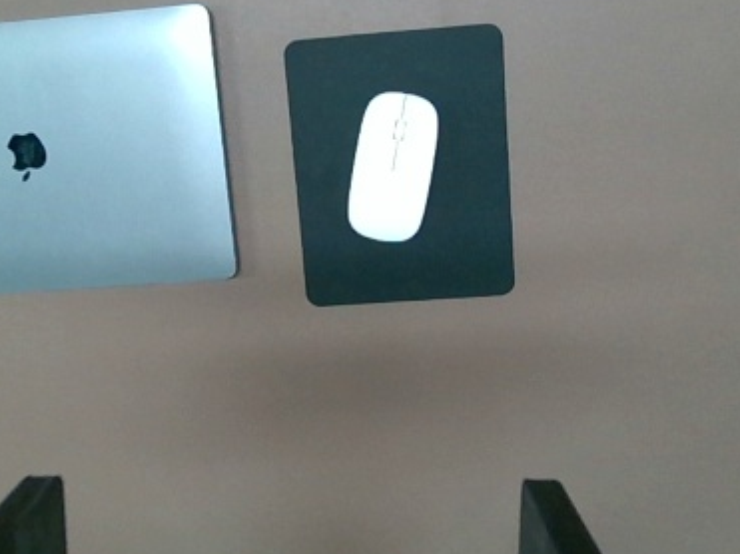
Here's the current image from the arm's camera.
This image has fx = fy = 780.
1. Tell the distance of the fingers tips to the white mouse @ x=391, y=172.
about 43.9 centimetres
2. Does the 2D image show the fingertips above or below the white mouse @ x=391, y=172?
below
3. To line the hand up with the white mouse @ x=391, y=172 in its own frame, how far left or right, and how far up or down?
right: 4.7 centimetres, up: 5.0 centimetres
